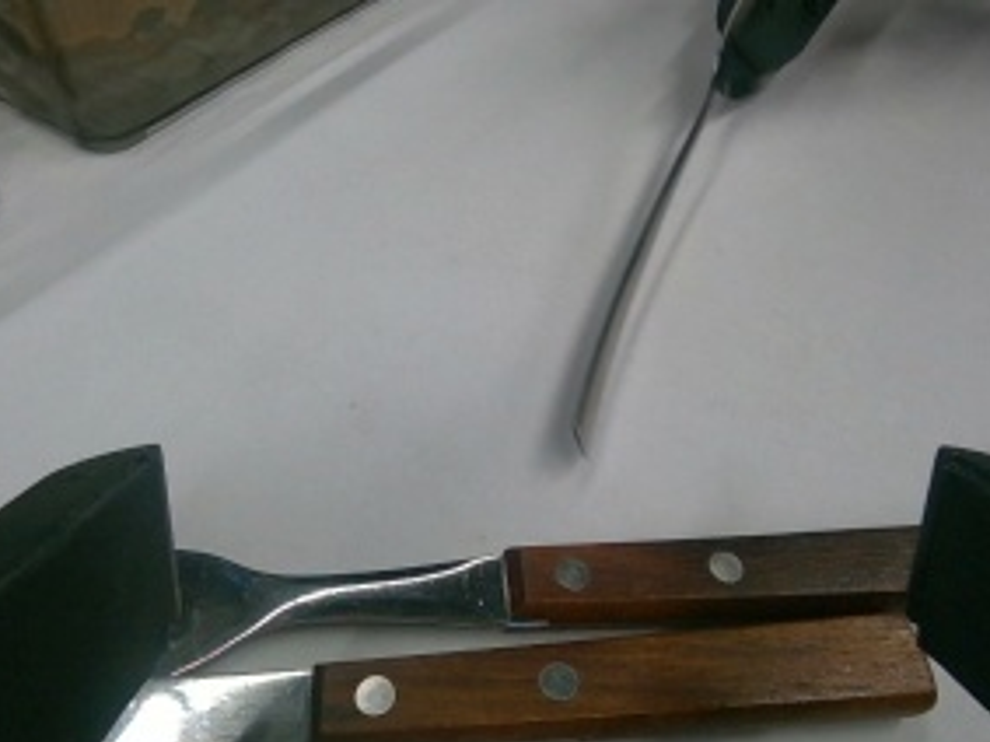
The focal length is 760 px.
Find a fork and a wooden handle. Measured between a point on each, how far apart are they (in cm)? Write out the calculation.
Fork: at (676, 582), depth ≈ 12.6 cm
Wooden handle: at (830, 666), depth ≈ 11.8 cm
Offset across the image ≈ 2.5 cm
Depth offset = 12.6 − 11.8 = 0.8 cm
Distance = √(offset across the image² + depth offset²) = √(2.5² + 0.8²) = 2.6 cm
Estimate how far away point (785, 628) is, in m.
0.12
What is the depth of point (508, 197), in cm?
20.4
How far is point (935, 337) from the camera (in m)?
0.18
